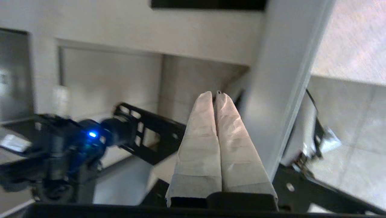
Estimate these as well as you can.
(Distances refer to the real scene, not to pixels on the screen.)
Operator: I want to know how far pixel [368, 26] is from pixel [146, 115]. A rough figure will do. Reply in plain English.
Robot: About 56 cm apart.
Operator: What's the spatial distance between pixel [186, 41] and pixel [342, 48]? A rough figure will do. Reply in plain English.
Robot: Best guess: 29 cm.
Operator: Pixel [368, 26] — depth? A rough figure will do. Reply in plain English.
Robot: Approximately 30 cm.
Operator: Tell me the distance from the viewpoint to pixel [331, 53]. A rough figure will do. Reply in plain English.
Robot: It's about 33 cm away.
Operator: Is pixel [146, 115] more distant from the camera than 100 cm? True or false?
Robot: false
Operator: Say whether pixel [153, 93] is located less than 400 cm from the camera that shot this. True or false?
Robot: true
